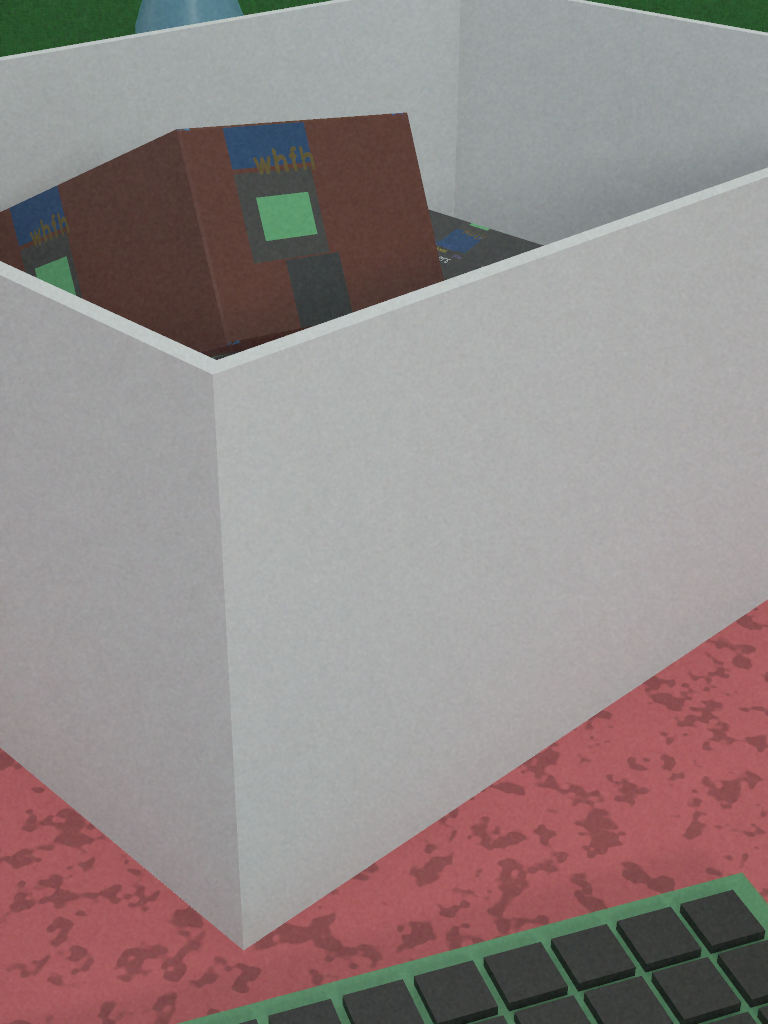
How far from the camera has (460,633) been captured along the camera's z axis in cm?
42.4

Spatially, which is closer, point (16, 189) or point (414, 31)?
point (16, 189)

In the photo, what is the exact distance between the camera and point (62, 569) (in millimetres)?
405

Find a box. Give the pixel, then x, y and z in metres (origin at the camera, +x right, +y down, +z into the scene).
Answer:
(237, 229), at (-0.045, -0.086, 0.455)

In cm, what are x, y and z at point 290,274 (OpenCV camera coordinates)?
(-2.9, -7.4, 46.7)

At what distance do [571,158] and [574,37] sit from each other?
0.189 ft

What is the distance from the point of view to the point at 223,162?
1.486 ft

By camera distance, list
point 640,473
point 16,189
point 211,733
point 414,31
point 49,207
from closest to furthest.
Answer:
point 211,733, point 640,473, point 49,207, point 16,189, point 414,31

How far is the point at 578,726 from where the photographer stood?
49.2 centimetres

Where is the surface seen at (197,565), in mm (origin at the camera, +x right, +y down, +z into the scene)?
(-44, 13, 353)

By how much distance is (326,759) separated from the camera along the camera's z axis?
0.400 meters

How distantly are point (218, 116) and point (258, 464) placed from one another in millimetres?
371

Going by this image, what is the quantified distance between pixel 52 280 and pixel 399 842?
224 mm

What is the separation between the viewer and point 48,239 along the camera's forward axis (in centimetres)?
50.6

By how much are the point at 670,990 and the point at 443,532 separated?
13.0 centimetres

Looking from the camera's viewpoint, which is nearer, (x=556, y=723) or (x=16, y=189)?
(x=556, y=723)

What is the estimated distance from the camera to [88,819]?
1.473 ft

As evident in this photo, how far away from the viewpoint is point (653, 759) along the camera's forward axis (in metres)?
0.477
